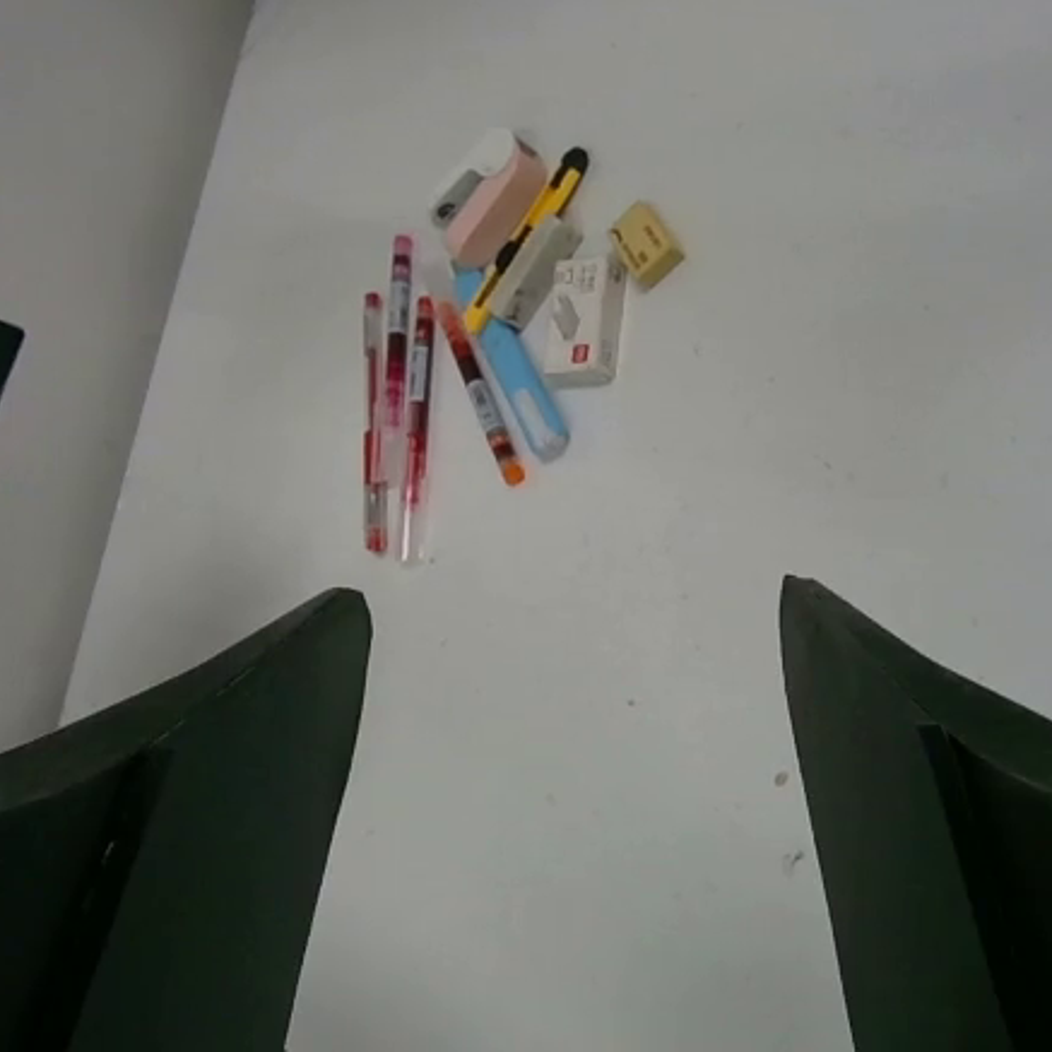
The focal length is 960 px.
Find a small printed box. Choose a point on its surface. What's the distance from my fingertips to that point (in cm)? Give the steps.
Where the fingertips would meet: at (573, 604), depth ~ 14.9 cm
Small printed box: at (588, 282), depth ~ 42.4 cm
Forward = object depth - fingertip depth = 42.4 - 14.9 = 27.5 cm
Right of the fingertips ~ -0.3 cm
Down from the fingertips ~ -10.7 cm
Total distance = sqrt(forward**2 + right**2 + down**2) = sqrt(27.5**2 + (-0.3)**2 + (-10.7)**2) = 29.5 cm
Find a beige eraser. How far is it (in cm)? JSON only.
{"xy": [646, 246], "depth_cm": 41.2}
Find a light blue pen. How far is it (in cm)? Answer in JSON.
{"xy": [518, 379], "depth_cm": 44.5}
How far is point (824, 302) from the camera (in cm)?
36.9
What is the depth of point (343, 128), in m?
0.59
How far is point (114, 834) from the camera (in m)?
0.07
